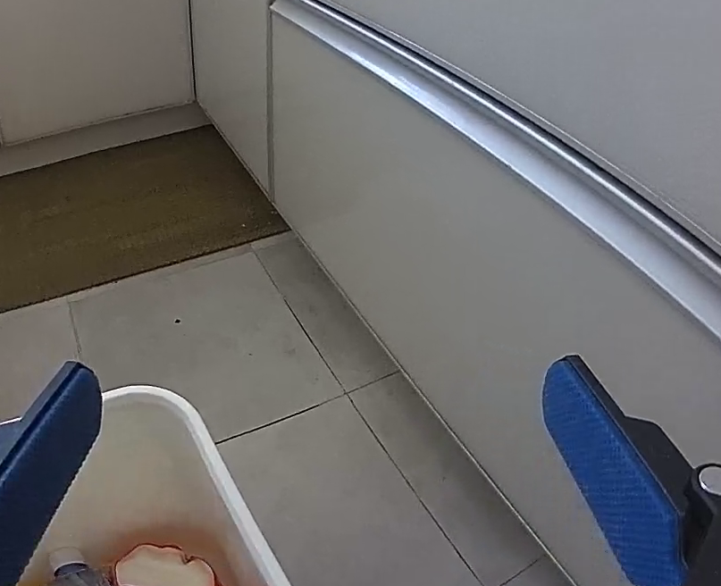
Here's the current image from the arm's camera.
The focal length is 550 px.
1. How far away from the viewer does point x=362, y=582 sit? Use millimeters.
Around 498 millimeters.
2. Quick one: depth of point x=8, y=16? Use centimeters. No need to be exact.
Approximately 70 centimeters.
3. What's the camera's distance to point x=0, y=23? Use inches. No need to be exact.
It's roughly 28 inches from the lens.
